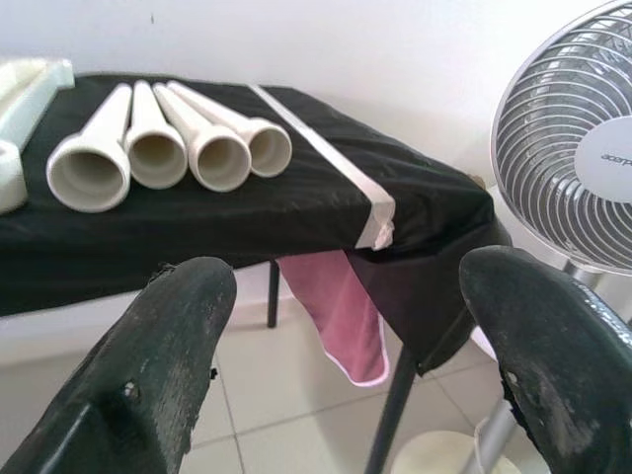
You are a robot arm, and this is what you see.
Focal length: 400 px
> I need the actual distance from the point at 11,256 to the dark table leg at 394,396, not the on-screen one. Roughly is fine.
511 mm
> How far away from the viewer does the point at 506,297 sit? Roughly is fine.
83 mm
> Let me know the depth of the point at 626,53. Roughly is fine.
322 mm
